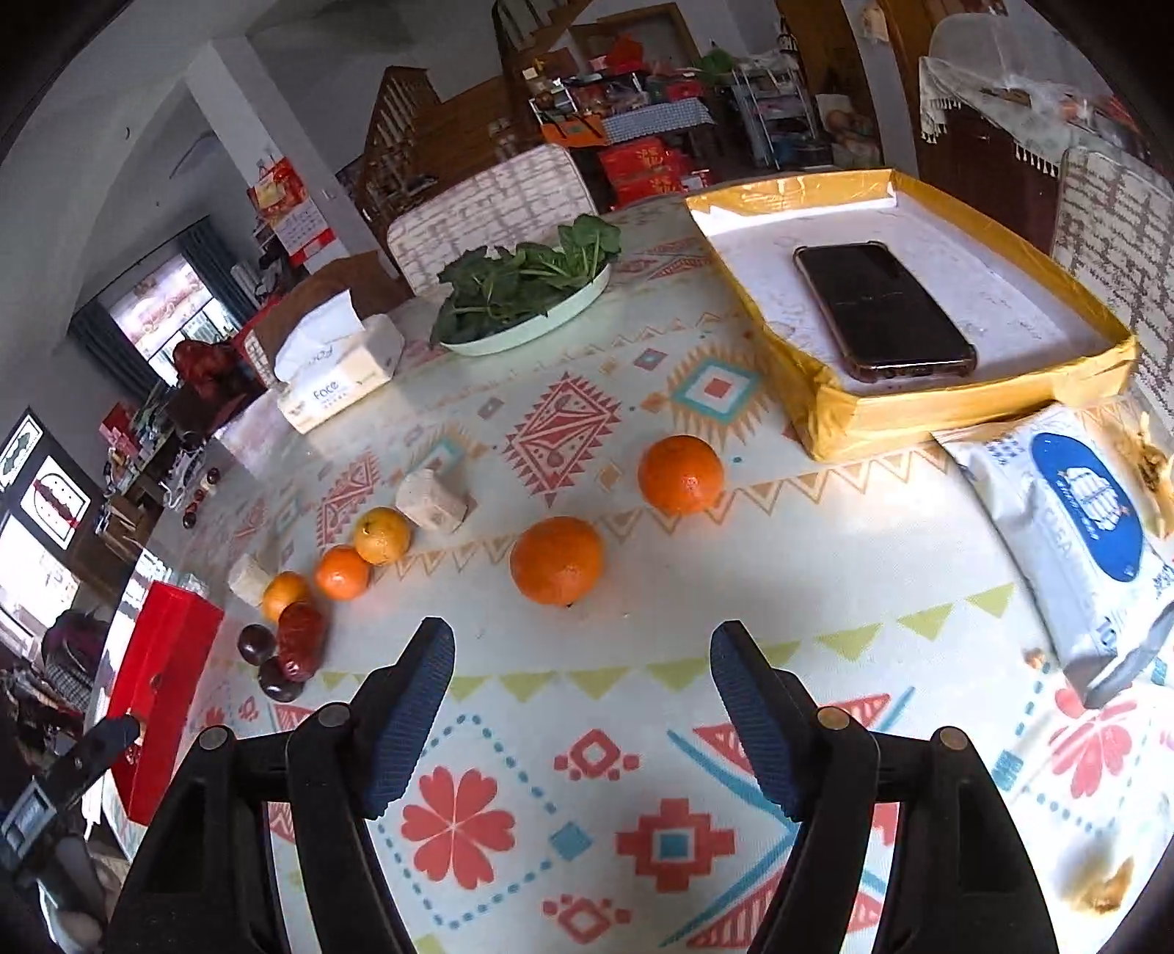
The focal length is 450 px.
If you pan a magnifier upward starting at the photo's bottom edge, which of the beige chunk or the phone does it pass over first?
The beige chunk
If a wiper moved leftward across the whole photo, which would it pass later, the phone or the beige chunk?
The beige chunk
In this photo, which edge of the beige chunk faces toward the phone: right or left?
Right
